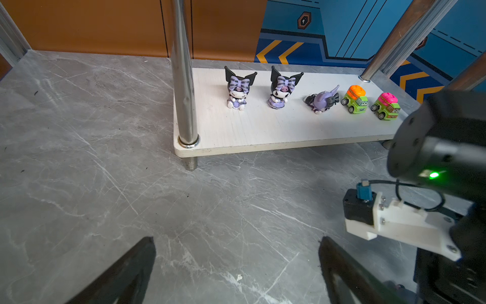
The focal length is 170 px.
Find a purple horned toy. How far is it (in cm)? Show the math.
Pixel: (323, 100)
Edges: (321, 92), (327, 109)
Span in the image = √((327 - 321)² + (109 - 92)²) = 18 px
Real span ≈ 3.2 cm
Depth = focal length × real span / span in the image = 170 × 3.2 / 18 = 30.2 cm
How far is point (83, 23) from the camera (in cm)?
41.2
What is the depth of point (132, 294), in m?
0.078
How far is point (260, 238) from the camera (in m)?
0.245
